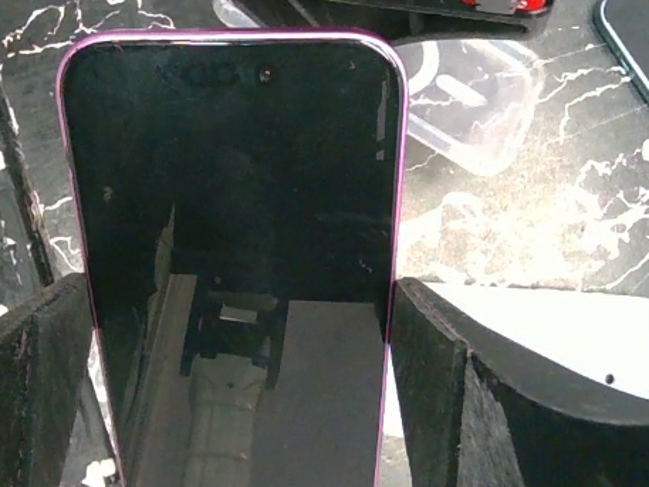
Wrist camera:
Between the point at (360, 419) and the point at (54, 58), the greater distance from the camera belongs to the point at (54, 58).
The range from the camera to the point at (320, 205) is 13.6 centimetres.
Comparing how far the point at (391, 480) and the point at (401, 396) are from the camera, the nearer is the point at (401, 396).
The point at (360, 338) has a depth from the camera of 14.9 centimetres.
The point at (553, 348) sits 32.8 centimetres from the camera.
The direct distance between the point at (320, 205) and the point at (553, 348) works out to 23.4 centimetres.
The segment joining the point at (54, 58) and the point at (401, 396) has a length of 25.2 centimetres.
